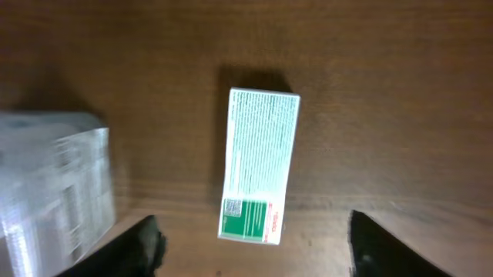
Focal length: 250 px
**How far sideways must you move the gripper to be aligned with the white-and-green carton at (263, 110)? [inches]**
right by 0.5 in

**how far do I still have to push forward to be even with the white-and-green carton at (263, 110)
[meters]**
0.104 m

